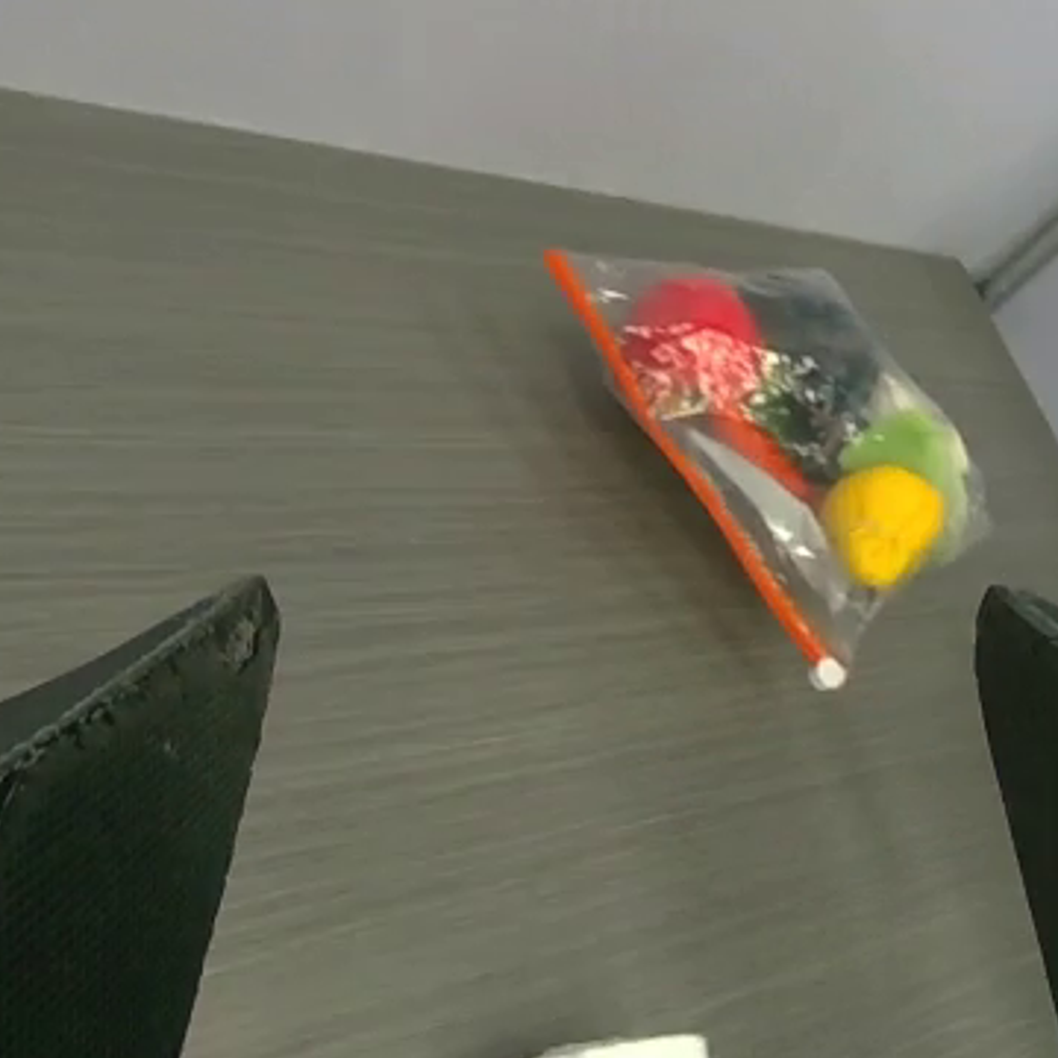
open gripper how much for the yellow fake fruit in metres? A rough figure will do.
Answer:
0.06 meters
